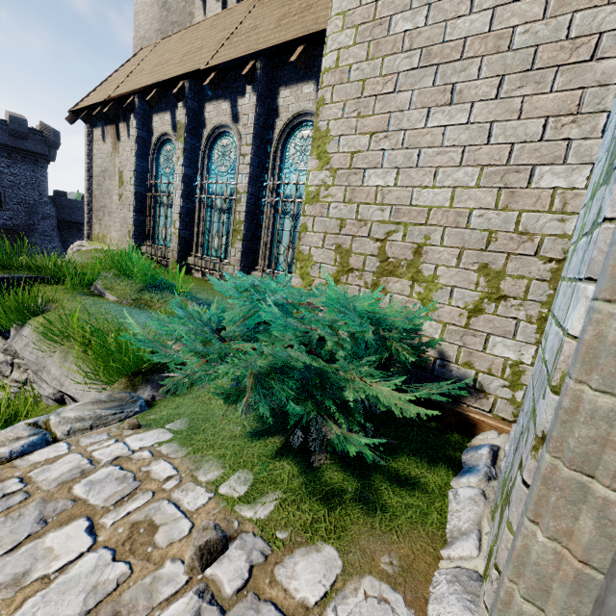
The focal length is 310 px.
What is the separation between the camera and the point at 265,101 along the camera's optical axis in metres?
7.91

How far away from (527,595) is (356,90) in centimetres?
421

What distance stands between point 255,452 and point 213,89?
954 centimetres

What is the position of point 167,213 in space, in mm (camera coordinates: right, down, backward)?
(-5076, -3436, -11164)

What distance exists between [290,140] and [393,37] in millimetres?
4992

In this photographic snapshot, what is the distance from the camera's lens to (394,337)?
9.06 ft

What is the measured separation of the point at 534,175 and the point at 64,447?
178 inches

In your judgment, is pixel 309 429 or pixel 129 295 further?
pixel 129 295

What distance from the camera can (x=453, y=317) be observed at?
10.2ft

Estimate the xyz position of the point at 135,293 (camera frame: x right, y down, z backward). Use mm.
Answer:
(-3578, -309, -6379)

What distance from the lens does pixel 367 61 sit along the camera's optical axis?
11.2 feet

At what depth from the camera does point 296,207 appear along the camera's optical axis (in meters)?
7.87

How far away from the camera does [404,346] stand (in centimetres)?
267

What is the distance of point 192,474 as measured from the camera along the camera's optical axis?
7.22 ft

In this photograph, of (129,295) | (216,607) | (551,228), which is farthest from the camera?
(129,295)

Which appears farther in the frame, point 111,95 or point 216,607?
point 111,95

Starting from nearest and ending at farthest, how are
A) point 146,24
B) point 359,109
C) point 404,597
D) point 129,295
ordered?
1. point 404,597
2. point 359,109
3. point 129,295
4. point 146,24

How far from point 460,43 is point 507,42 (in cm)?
41

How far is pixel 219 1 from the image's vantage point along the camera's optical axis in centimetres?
1261

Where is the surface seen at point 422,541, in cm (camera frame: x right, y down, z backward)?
(65, 134, -177)

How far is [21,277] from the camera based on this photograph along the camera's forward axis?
6.50 meters

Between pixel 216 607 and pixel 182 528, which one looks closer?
pixel 216 607

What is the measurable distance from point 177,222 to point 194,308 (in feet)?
25.9
